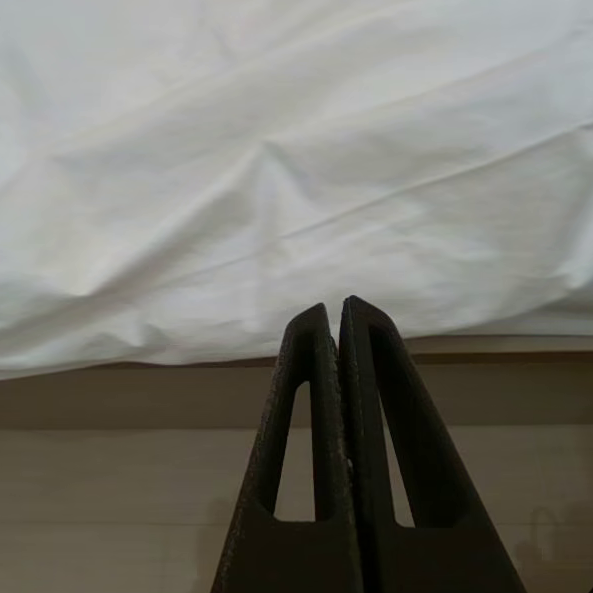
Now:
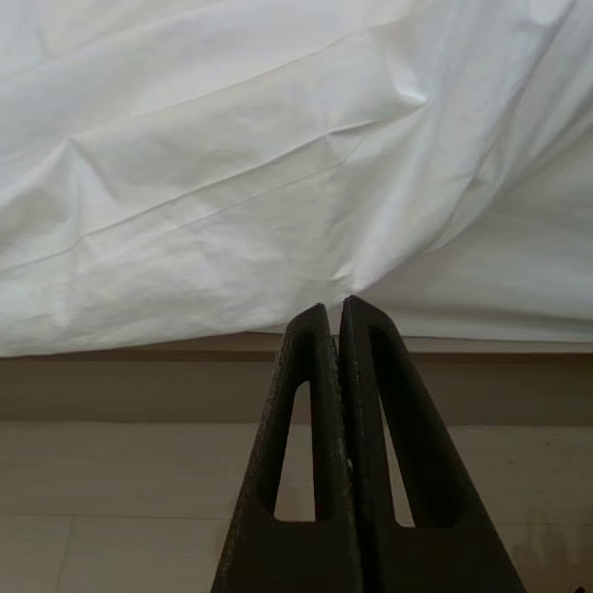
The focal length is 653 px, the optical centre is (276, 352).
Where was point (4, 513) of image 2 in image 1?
[97, 522]
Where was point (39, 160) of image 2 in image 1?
[232, 163]
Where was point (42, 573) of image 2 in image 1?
[140, 582]
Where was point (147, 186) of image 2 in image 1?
[351, 187]
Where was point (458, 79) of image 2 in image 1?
out of view
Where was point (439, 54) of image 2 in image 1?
out of view
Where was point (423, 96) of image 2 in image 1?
out of view
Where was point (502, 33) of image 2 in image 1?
out of view
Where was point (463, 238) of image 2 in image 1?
out of view
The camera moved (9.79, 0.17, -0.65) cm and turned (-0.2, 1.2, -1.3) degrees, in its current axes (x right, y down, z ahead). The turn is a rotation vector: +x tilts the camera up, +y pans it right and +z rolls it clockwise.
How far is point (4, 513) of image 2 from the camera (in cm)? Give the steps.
In image 1: (97, 522)
Lens distortion: small
Without the rotation = (97, 522) rotated by (0.2, -1.2, 1.3) degrees = (79, 516)
Parallax in x = 79 - 4 = 75 px
Pixels from centre = 79 - 276 = -197 px
Depth = (focal length * move right - pixels from centre * move ahead) / parallax = (653 * 9.79 - (-197) * (-0.65)) / 75 = (6392.87 - 128.05) / 75 = 6264.82 / 75 = 83.5 cm
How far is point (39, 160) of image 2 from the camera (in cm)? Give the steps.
In image 1: (232, 163)
Lens distortion: small
Without the rotation = (232, 163) rotated by (0.2, -1.2, 1.3) degrees = (223, 159)
Parallax in x = 223 - 39 = 184 px
Pixels from centre = 223 - 276 = -53 px
Depth = (focal length * move right - pixels from centre * move ahead) / parallax = (653 * 9.79 - (-53) * (-0.65)) / 184 = (6392.87 - 34.45) / 184 = 6358.42 / 184 = 34.6 cm
